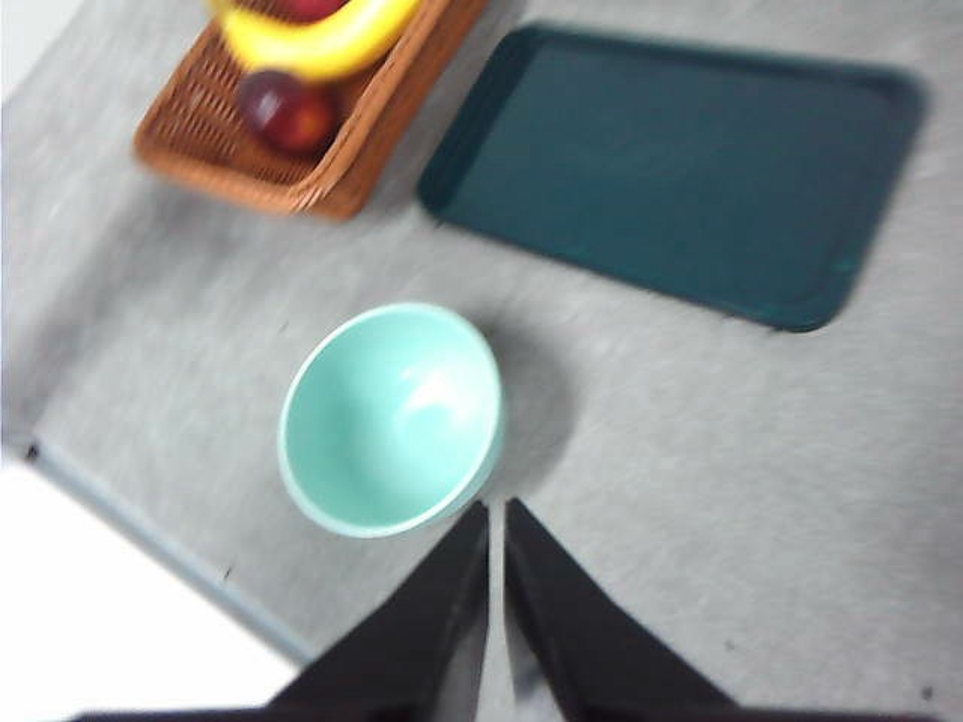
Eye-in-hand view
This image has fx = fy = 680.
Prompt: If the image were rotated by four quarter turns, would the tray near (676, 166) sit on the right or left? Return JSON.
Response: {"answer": "right"}

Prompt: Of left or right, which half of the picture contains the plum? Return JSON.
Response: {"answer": "left"}

